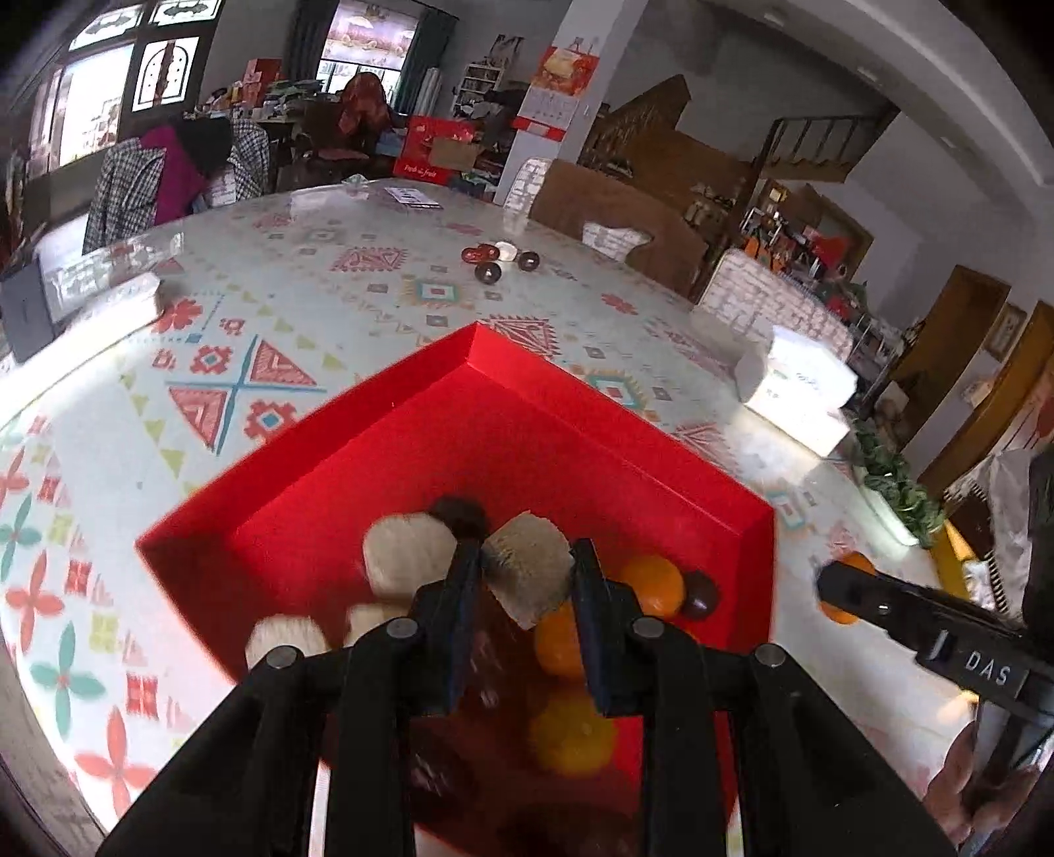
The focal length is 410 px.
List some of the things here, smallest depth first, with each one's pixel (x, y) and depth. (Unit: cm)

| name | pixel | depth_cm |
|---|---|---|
| dark brown round fruit | [702, 594] | 17.3 |
| red square tray | [473, 413] | 24.1 |
| dark brown round fruit | [487, 273] | 38.0 |
| red cardboard box | [414, 162] | 212.0 |

